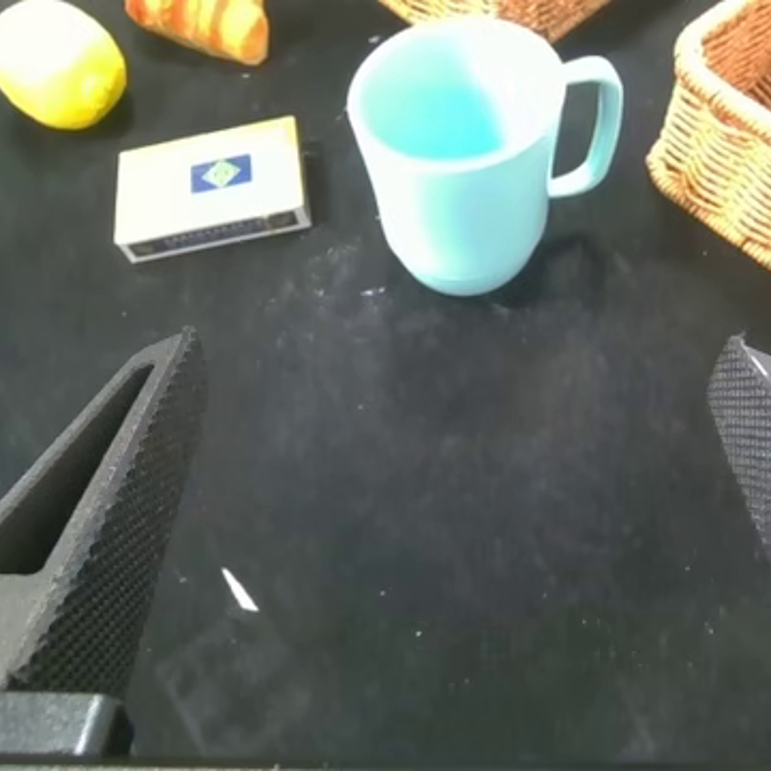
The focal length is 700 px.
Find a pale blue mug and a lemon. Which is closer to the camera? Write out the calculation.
Pale blue mug: pixel (457, 93), depth ≈ 29.4 cm
Lemon: pixel (56, 63), depth ≈ 36.9 cm
Compare the depths: 29.4 < 36.9
Closer: pale blue mug
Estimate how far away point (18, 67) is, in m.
0.370
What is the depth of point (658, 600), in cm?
26.2
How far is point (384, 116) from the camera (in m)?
0.281
